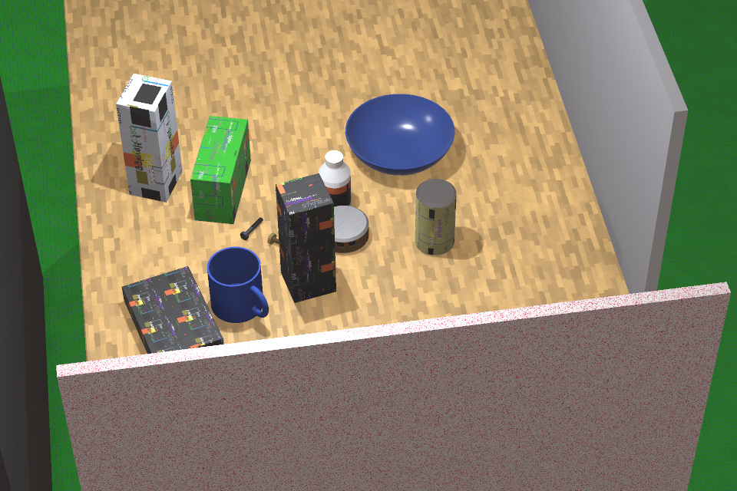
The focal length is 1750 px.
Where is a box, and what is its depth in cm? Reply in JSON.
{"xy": [171, 312], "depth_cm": 279.3}
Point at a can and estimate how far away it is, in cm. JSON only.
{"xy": [350, 229], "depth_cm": 291.7}
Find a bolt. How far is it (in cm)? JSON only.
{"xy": [251, 229], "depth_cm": 295.1}
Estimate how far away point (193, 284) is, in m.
2.83
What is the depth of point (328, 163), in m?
2.91
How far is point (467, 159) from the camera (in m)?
3.08
